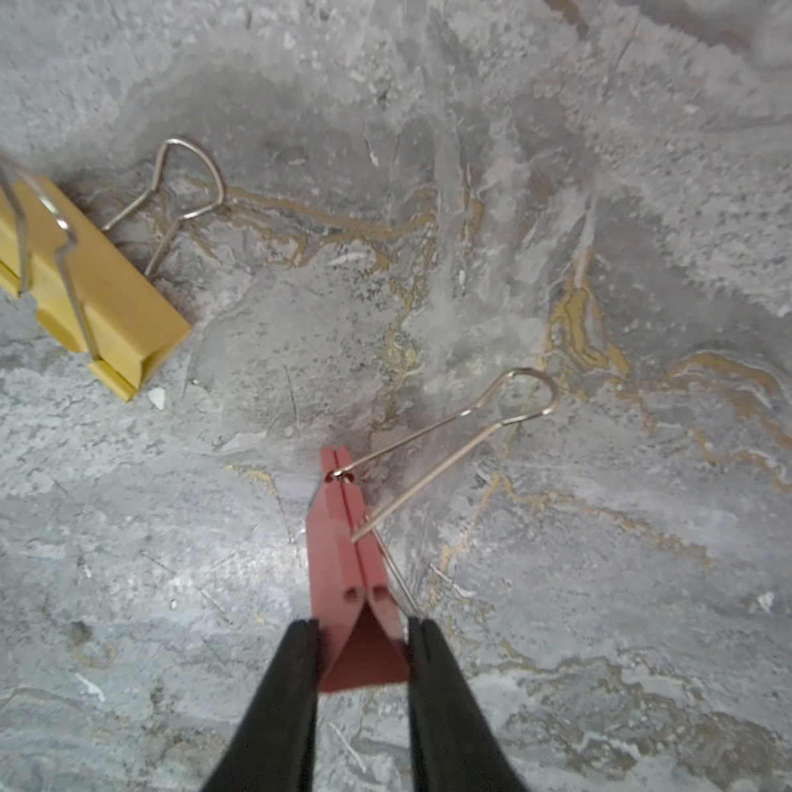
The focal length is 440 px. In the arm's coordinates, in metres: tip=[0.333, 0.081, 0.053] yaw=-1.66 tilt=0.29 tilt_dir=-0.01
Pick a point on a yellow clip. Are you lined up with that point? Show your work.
Yellow clip: pixel (103, 311)
Where the gripper would land: (369, 643)
Error right in the picture ≈ -0.064 m
Error up in the picture ≈ 0.065 m
Picture right, in the arm's axes = (cos(yaw), sin(yaw)) = (cos(-1.66), sin(-1.66)) = (-0.089, -0.996)
Picture up, in the arm's axes = (-sin(yaw), cos(yaw)) = (0.996, -0.089)
Move = error right × picture right + error up × picture up = -0.064 × (-0.089, -0.996) + 0.065 × (0.996, -0.089) = (0.070, 0.058) m
Goal = tip + move = (0.333, 0.081) + (0.070, 0.058) = (0.403, 0.139) m
Distance to move = √(0.070² + 0.058²) = 0.091 m
Lined up (within 0.02 m)? 0.091 ≥ 0.02, so no
